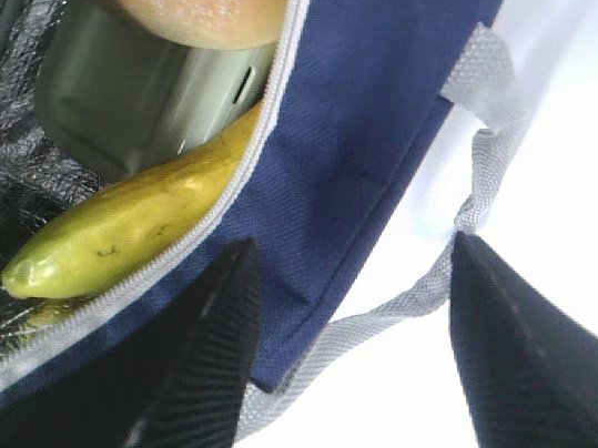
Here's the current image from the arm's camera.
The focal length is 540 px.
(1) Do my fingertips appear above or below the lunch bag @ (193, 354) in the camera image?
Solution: above
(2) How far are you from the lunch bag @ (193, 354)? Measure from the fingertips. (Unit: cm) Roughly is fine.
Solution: 5 centimeters
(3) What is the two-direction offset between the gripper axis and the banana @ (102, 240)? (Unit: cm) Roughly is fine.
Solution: left: 9 centimeters / down: 4 centimeters
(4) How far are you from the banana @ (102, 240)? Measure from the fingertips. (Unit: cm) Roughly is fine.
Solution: 13 centimeters
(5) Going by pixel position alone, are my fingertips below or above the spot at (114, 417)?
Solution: above
